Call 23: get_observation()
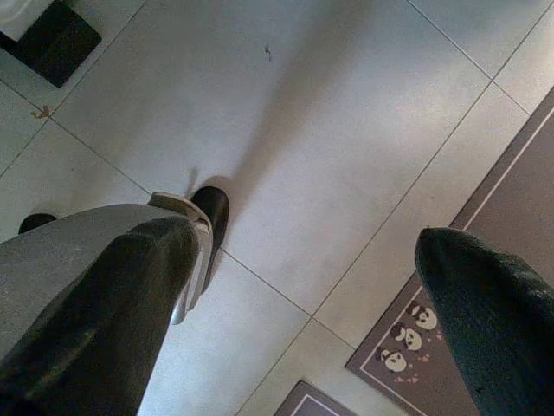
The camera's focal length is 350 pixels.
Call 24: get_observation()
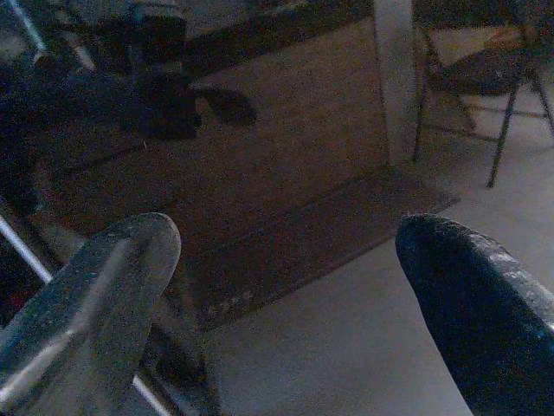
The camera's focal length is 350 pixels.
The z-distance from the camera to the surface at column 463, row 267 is 7.1 cm.
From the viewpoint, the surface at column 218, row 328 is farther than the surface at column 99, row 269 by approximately 81.3 cm.
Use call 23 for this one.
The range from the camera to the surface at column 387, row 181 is 64.9 cm.
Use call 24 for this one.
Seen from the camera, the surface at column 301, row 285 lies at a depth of 91.3 cm.
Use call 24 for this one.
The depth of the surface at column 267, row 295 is 91.8 cm.
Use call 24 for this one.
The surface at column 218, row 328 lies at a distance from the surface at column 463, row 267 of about 88.5 cm.
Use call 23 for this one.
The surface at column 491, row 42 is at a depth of 65.7 cm.
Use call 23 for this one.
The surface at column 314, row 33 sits 62.1 cm from the camera.
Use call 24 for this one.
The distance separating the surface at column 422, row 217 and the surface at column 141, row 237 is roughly 7.3 cm.
